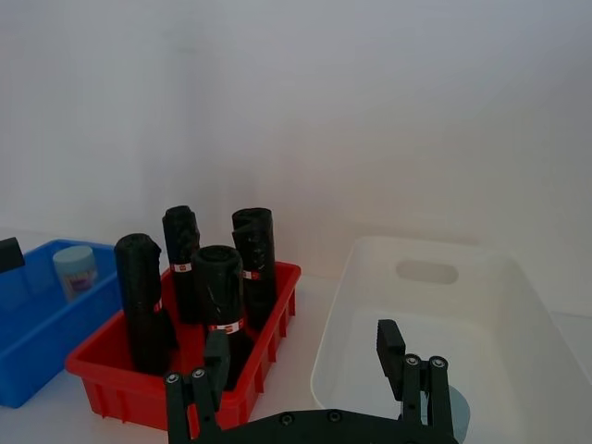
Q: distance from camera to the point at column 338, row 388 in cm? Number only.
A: 38.6
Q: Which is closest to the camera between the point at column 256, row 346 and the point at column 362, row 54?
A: point at column 256, row 346
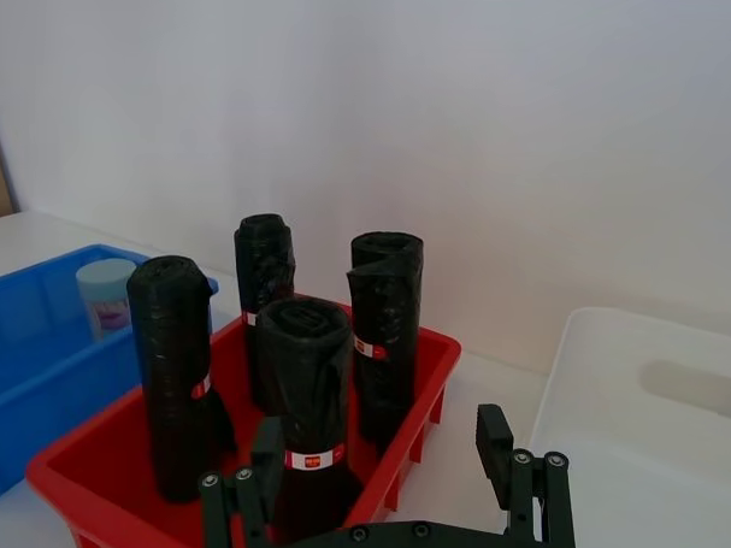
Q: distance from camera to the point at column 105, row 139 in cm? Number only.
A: 62.3
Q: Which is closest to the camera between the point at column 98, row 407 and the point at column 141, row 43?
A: point at column 98, row 407
